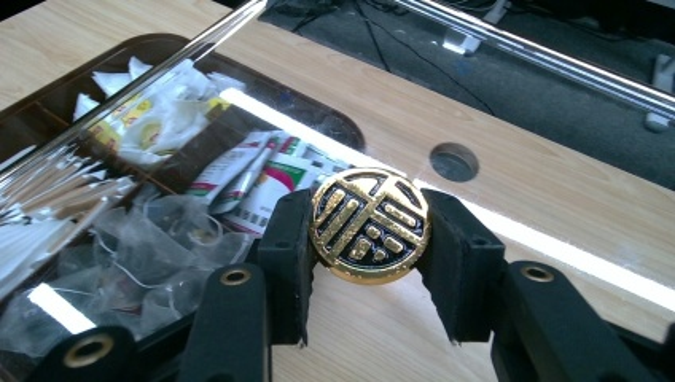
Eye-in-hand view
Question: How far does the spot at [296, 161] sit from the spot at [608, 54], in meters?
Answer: 1.916 meters.

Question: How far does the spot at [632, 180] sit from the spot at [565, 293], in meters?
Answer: 0.382 meters.

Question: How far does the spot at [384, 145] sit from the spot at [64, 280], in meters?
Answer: 0.274 meters.

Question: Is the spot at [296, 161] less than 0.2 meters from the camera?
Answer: No.

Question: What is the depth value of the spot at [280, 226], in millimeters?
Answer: 79 millimeters.

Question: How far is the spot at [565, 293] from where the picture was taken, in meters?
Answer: 0.062 meters.

